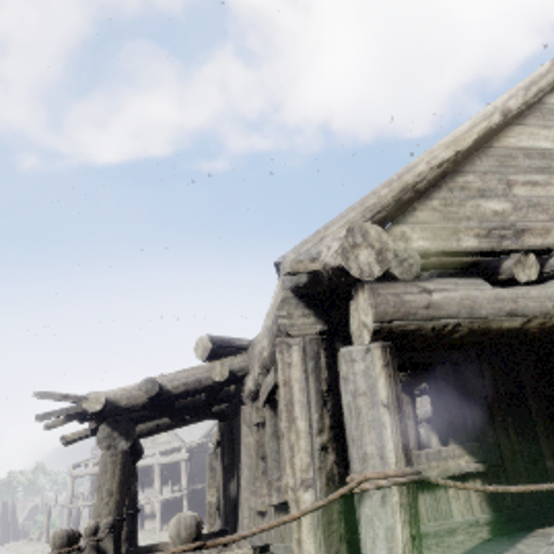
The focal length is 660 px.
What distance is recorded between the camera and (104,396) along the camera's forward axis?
10.7 meters

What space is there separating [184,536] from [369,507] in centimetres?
116

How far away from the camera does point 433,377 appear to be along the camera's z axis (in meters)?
7.12

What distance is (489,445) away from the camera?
673cm

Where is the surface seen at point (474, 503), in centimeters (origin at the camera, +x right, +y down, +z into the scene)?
(203, 235, 644)

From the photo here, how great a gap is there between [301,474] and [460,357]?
2.22 metres

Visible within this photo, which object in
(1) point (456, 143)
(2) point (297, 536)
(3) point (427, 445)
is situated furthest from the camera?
(3) point (427, 445)

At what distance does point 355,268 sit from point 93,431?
1073 cm

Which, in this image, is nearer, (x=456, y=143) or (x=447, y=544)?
(x=447, y=544)

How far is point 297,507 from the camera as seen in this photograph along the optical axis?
6058 mm

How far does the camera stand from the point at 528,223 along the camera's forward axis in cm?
820

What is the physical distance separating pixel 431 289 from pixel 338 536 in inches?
100

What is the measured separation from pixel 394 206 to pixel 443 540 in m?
3.87

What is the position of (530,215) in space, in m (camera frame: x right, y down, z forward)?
(3.33, -0.82, 8.24)

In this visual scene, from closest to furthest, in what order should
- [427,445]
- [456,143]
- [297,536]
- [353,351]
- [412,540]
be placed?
[412,540], [353,351], [297,536], [456,143], [427,445]

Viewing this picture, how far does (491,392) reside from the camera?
7.02 metres

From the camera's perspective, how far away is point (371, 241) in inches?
196

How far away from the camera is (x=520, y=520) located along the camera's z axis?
637 centimetres

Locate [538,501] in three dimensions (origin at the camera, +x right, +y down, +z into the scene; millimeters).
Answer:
(2771, 2405, 6492)

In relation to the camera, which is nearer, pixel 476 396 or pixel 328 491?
pixel 328 491

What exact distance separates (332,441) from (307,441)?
0.24 meters

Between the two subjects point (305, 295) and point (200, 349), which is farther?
point (200, 349)

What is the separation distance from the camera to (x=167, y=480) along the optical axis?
4878cm
